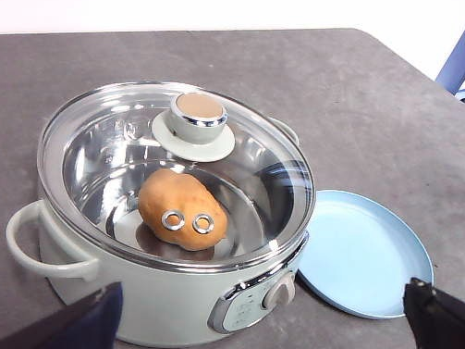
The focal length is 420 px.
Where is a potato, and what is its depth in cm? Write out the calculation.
Pixel: (182, 209)
Opposite edges: (147, 178), (213, 245)
Span in the image = √((213 − 147)² + (245 − 178)²) = 94 px
Physical span ≈ 9.2 cm
Depth = focal length × physical span ÷ span in the image = 420 × 9.2 ÷ 94 = 41.1 cm
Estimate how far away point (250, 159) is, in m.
0.47
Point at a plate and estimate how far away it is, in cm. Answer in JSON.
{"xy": [365, 255], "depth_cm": 54.7}
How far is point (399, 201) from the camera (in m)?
0.66
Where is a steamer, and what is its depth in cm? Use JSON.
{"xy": [167, 300], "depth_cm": 31.5}
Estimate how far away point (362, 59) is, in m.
1.03
